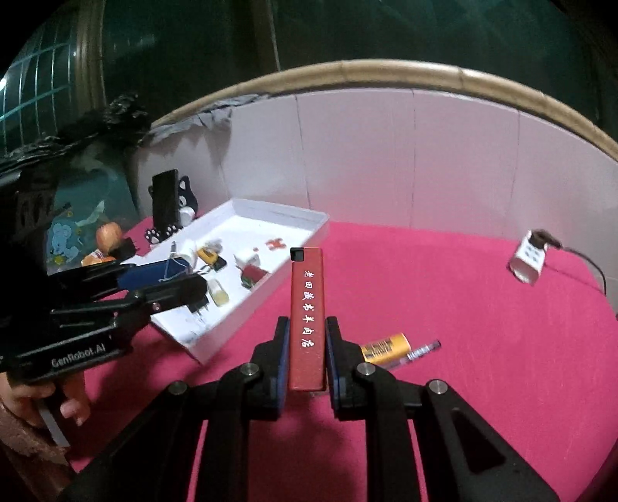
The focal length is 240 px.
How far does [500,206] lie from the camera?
0.312 metres

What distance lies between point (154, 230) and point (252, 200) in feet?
0.749

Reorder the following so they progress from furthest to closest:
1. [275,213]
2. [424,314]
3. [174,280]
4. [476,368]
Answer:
[275,213]
[424,314]
[476,368]
[174,280]

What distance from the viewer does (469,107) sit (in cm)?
24.7

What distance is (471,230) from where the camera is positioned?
36.0 cm

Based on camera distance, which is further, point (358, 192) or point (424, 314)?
point (358, 192)

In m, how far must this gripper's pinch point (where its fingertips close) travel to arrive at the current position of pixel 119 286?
0.139

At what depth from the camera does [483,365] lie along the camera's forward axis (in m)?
0.178

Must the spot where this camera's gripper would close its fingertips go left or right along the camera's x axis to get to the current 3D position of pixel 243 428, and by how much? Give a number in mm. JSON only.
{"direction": "left", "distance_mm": 19}

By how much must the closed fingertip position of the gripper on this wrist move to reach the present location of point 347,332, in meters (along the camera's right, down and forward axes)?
(0.044, 0.043, 0.122)

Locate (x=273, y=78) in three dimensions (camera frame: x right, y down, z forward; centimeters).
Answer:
(-6.3, -34.4, 35.2)

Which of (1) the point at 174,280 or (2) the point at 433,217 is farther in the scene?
(2) the point at 433,217

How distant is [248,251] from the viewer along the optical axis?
1.156 ft

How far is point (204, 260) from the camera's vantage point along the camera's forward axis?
38.8 centimetres

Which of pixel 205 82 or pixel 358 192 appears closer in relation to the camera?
pixel 358 192

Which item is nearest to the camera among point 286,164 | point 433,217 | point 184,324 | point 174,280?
point 174,280

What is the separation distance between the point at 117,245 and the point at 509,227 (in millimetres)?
827

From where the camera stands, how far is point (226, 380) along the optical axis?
72mm

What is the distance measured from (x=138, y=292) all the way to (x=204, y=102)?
0.489 metres

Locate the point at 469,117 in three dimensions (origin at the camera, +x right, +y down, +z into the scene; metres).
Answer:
(0.256, -0.224, 0.257)

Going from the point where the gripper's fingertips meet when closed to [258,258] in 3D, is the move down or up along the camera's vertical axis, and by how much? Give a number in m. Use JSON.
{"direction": "up", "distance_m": 0.039}

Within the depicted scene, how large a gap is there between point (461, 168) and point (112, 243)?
29.85 inches

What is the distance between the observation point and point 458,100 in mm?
249

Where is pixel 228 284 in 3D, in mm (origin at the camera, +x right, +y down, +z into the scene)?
(-116, 37, 339)

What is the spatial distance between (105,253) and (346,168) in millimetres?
594

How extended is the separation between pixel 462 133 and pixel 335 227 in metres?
0.288

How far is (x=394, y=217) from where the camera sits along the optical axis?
1.336 ft
